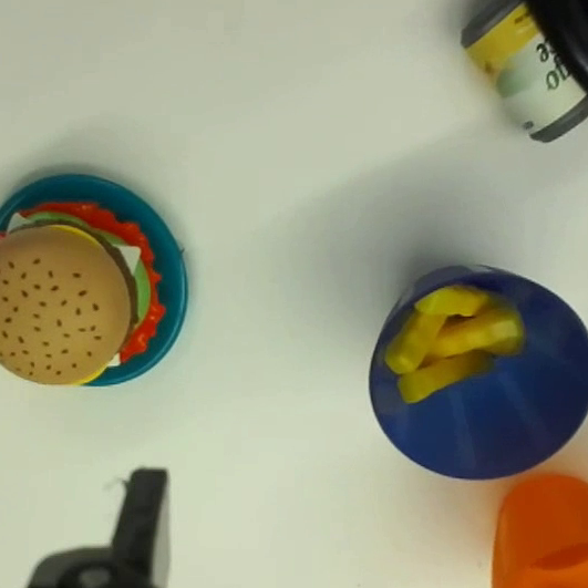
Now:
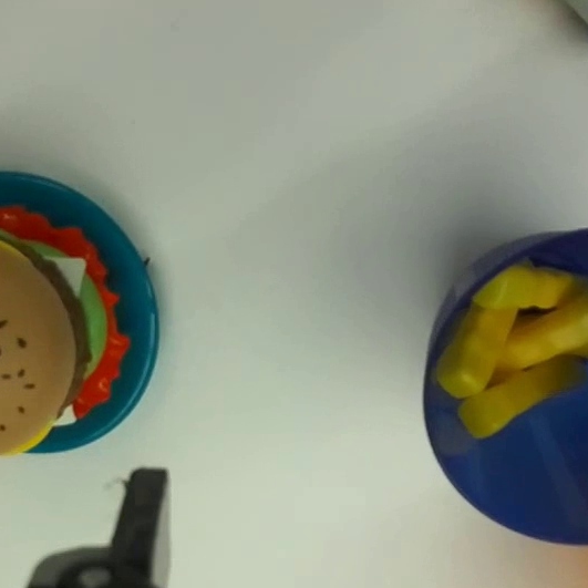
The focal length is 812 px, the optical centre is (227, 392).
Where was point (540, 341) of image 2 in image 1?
[460, 339]
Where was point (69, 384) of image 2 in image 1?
[122, 339]
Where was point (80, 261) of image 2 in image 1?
[136, 249]
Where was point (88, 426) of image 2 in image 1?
[128, 368]
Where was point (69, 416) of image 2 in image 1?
[116, 360]
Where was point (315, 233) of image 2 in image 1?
[308, 243]
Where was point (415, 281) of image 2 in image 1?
[378, 286]
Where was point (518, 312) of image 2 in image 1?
[447, 317]
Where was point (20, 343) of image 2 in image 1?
[94, 307]
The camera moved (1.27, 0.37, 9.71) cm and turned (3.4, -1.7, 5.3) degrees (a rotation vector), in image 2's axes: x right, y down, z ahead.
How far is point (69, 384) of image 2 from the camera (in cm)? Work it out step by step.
Match in image 1: (122, 339)
Lens distortion: small
Without the rotation = (122, 339) rotated by (-3.4, 1.7, -5.3) degrees = (144, 396)
Shift in x = 144 − 69 = 75 px
Pixels from centre = 144 − 227 = -83 px
Depth = (focal length × move right − pixels from centre × move ahead) / shift = (812 × 1.27 − (-83) × 9.71) / 75 = (1031.24 − (-805.93)) / 75 = 1837.17 / 75 = 24.5 cm
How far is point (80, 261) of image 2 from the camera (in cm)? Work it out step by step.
Match in image 1: (136, 249)
Lens distortion: small
Without the rotation = (136, 249) rotated by (-3.4, 1.7, -5.3) degrees = (151, 306)
Shift in x = 151 − 80 = 71 px
Pixels from centre = 151 − 227 = -76 px
Depth = (focal length × move right − pixels from centre × move ahead) / shift = (812 × 1.27 − (-76) × 9.71) / 71 = (1031.24 − (-737.96)) / 71 = 1769.2 / 71 = 24.9 cm
